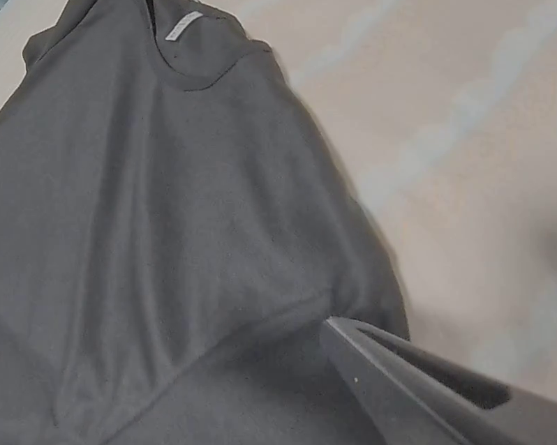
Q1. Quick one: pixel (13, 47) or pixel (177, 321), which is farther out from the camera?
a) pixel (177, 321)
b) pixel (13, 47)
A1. b) pixel (13, 47)

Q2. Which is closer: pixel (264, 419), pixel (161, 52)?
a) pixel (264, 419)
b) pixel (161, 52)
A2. a) pixel (264, 419)

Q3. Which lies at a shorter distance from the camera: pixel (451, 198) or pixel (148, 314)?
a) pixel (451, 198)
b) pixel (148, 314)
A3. a) pixel (451, 198)

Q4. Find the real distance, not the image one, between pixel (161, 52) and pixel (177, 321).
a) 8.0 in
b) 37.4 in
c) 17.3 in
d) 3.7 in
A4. a) 8.0 in

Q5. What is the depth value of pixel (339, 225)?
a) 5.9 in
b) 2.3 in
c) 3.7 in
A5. a) 5.9 in

